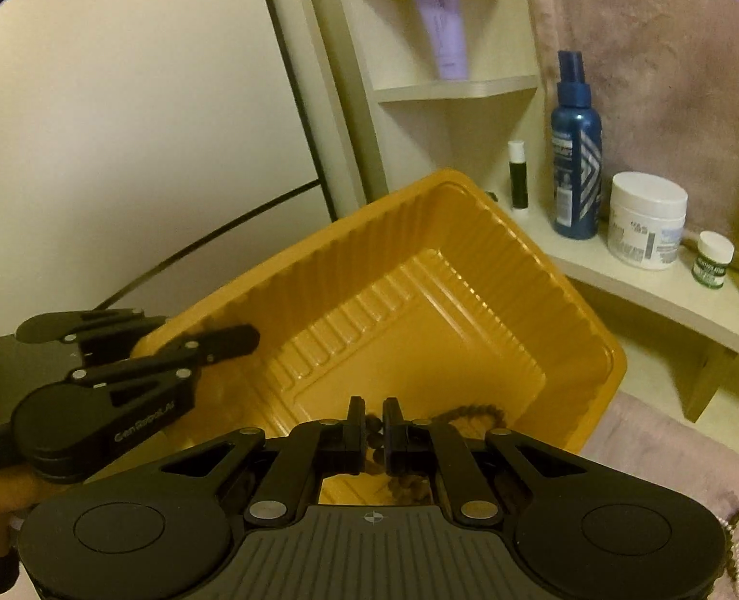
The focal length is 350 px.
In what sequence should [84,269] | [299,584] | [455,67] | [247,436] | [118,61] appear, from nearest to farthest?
[299,584] < [247,436] < [455,67] < [118,61] < [84,269]

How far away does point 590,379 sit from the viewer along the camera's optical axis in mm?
227

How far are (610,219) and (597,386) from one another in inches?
4.88

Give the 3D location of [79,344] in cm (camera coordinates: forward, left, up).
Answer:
(13.3, 14.0, -1.9)

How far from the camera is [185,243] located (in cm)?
45.0

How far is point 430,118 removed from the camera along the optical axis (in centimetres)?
34.6

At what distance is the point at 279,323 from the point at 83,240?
353 millimetres

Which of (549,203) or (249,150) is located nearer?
(549,203)

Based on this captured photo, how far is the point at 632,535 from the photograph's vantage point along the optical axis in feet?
0.125

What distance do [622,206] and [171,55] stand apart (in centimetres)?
51.1

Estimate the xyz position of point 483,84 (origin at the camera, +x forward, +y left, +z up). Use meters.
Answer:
(0.218, -0.081, 0.156)

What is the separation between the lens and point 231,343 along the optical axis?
0.192 meters

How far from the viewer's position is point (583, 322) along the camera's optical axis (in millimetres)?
233

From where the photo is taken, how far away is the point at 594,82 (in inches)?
8.04

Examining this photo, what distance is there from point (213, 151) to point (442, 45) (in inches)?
12.70

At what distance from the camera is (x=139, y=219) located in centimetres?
39.8

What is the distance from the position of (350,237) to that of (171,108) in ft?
1.137

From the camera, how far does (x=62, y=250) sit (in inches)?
13.48

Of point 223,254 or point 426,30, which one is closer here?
point 426,30

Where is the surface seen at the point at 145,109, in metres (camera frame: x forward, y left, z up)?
(0.346, 0.280, 0.244)

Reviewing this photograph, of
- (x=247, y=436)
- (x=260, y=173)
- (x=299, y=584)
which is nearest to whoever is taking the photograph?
(x=299, y=584)

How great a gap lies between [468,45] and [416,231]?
0.658ft

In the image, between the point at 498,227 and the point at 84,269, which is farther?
the point at 84,269
